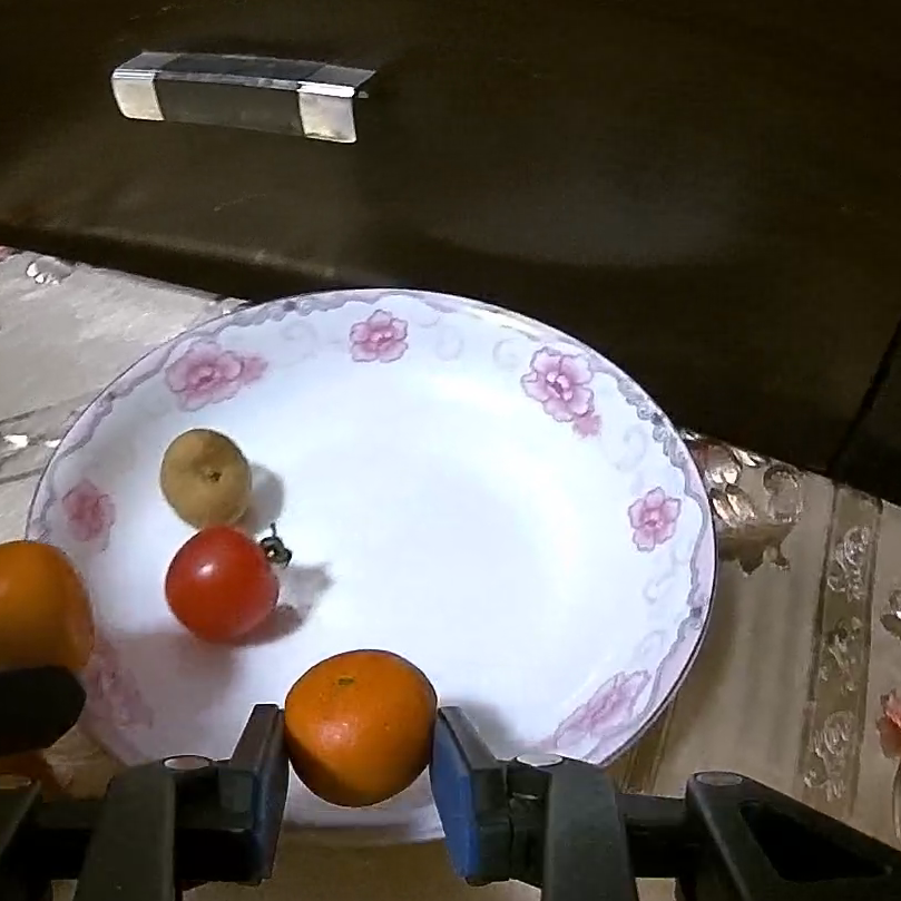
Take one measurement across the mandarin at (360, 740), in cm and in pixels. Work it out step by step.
Real size ≈ 2.7 cm
Edges: (360, 650), (360, 808)
Apparent size = 808 - 650 = 158 px
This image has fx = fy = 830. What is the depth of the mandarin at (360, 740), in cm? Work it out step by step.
Distance from the camera = focal length × real size / apparent size = 830 × 2.7 / 158 = 14.2 cm
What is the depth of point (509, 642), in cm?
21.2
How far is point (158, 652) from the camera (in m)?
0.210
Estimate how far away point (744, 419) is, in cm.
26.4
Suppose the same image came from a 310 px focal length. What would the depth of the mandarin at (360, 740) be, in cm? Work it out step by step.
Distance from the camera = focal length × real size / apparent size = 310 × 2.7 / 158 = 5.3 cm
